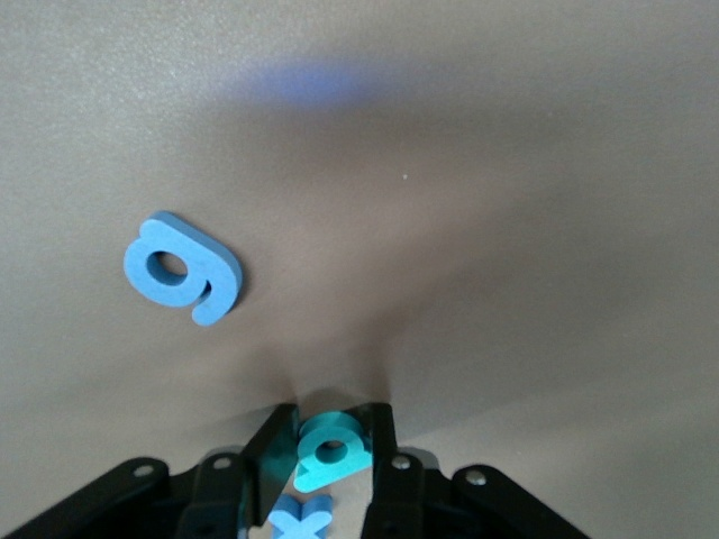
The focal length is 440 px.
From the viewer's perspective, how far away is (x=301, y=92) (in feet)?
0.384

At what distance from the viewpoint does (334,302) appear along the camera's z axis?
141 millimetres

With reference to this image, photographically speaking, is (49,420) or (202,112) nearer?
(202,112)

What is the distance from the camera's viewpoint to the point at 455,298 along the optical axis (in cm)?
14.3

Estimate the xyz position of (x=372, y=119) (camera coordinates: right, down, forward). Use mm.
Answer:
(3, -42, 121)

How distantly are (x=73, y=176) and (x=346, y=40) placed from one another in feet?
0.278

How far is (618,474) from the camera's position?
0.586 ft

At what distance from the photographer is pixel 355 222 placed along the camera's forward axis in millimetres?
131

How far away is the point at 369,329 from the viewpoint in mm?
145

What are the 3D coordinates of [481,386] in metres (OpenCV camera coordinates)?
(0.043, 0.042, 0.157)

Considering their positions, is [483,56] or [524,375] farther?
[524,375]

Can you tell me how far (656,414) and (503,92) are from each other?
13.8 cm

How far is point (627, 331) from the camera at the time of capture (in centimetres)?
15.2

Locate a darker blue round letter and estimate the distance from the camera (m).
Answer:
[181,275], 0.131 m

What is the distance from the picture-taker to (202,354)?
145mm

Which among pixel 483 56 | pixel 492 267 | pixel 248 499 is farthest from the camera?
pixel 492 267

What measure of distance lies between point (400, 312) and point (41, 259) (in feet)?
0.366

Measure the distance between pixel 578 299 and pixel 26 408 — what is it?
7.59 inches
